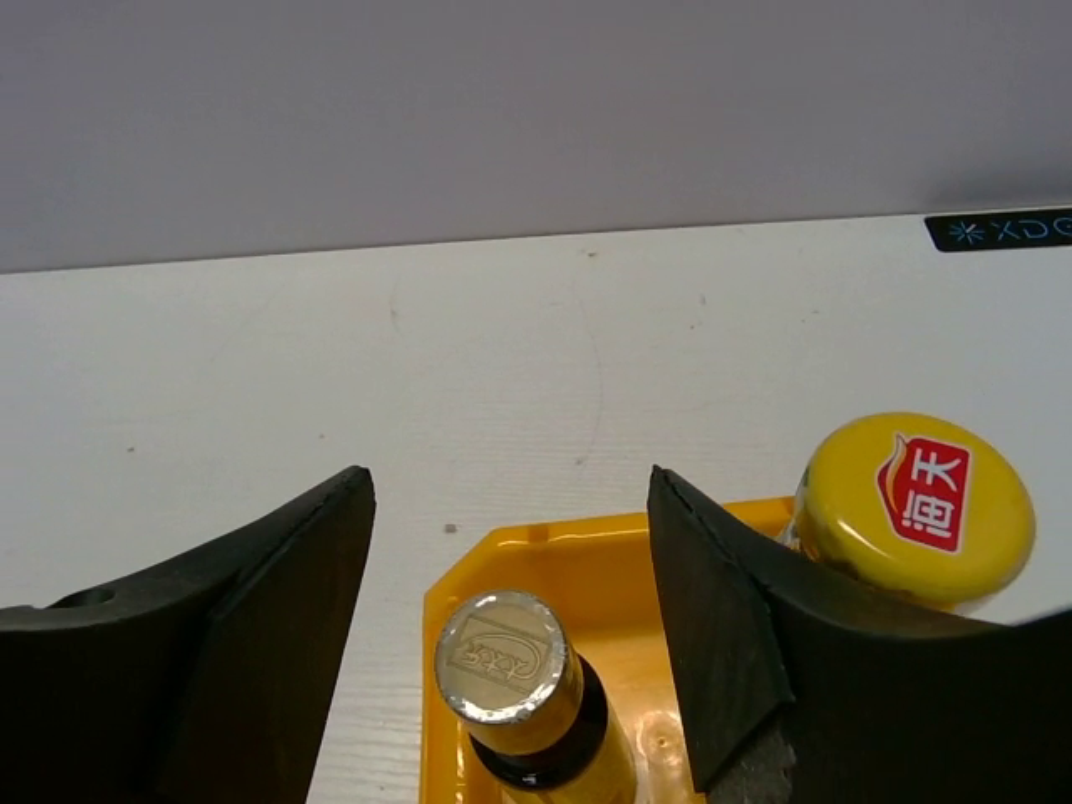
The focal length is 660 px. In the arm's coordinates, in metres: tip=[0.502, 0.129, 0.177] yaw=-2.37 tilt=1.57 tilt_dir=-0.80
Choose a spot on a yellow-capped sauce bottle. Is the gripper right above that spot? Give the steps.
Yellow-capped sauce bottle: at (913, 511)
Spot straight below the gripper: (578, 692)
Offset right in the picture ≈ 0.068 m
Offset up in the picture ≈ -0.032 m (measured in the arm's xy plane; from this camera angle, the point appears above the landing spot)
Picture right, in the arm's axes = (cos(yaw), sin(yaw)) = (cos(-2.37), sin(-2.37)) = (-0.717, -0.697)
Picture up, in the arm's axes = (-sin(yaw), cos(yaw)) = (0.697, -0.717)
Move = offset right * picture right + offset up * picture up = 0.068 * (-0.717, -0.697) + (-0.032) * (0.697, -0.717) = (-0.071, -0.024) m
Target = tip + move = (0.502, 0.129) + (-0.071, -0.024) = (0.431, 0.105) m
Length of the move = sqrt((-0.071)^2 + (-0.024)^2) = 0.075 m
Lined up (within 0.02 m)? 0.075 >= 0.02, so no
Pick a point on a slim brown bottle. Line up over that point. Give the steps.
Slim brown bottle: at (511, 662)
Spot straight below the gripper: (578, 692)
Offset right in the picture ≈ 0.001 m
Offset up in the picture ≈ -0.038 m (measured in the arm's xy plane; from this camera angle, the point appears above the landing spot)
Picture right, in the arm's axes = (cos(yaw), sin(yaw)) = (cos(-2.37), sin(-2.37)) = (-0.717, -0.697)
Picture up, in the arm's axes = (-sin(yaw), cos(yaw)) = (0.697, -0.717)
Move = offset right * picture right + offset up * picture up = 0.001 * (-0.717, -0.697) + (-0.038) * (0.697, -0.717) = (-0.027, 0.027) m
Target = tip + move = (0.502, 0.129) + (-0.027, 0.027) = (0.475, 0.156) m
Length of the move = sqrt((-0.027)^2 + 0.027^2) = 0.038 m
Lined up already (within 0.02 m)? 0.038 >= 0.02, so no
